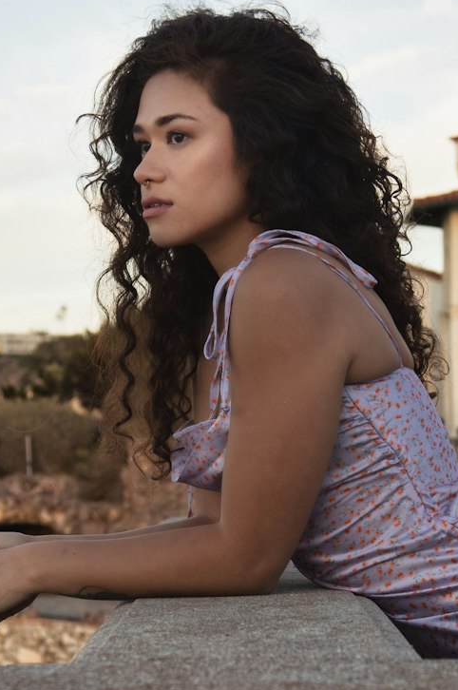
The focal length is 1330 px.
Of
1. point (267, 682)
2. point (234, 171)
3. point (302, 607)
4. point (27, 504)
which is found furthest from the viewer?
point (27, 504)

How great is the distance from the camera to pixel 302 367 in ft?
6.42

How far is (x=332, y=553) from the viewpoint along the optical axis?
2.21 meters

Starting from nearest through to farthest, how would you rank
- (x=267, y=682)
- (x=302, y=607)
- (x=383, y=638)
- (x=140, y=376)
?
(x=267, y=682), (x=383, y=638), (x=302, y=607), (x=140, y=376)

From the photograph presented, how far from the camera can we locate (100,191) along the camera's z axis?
9.82 feet

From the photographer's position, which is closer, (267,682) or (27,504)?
(267,682)

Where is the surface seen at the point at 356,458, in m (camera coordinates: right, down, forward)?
(0.20, 0.18, 2.10)

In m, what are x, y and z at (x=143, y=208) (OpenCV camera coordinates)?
(-0.16, -0.26, 2.53)

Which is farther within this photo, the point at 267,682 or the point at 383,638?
the point at 383,638

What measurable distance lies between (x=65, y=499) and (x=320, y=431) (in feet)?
67.3

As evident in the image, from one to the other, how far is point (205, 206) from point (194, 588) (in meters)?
0.72

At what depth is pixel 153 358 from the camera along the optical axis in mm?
2976

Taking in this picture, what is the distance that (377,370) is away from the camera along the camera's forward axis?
2.11 m

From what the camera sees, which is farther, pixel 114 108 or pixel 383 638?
pixel 114 108

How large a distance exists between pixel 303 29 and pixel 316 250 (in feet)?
2.22

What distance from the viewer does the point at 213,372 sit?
9.36 feet

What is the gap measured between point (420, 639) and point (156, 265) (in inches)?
44.5

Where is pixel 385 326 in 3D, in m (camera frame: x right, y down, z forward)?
(0.26, -0.03, 2.19)

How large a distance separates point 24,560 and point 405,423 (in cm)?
66

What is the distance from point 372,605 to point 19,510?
2080 cm

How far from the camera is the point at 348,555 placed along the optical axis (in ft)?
7.17

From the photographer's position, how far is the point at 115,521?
70.1ft

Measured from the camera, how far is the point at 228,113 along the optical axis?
2449mm
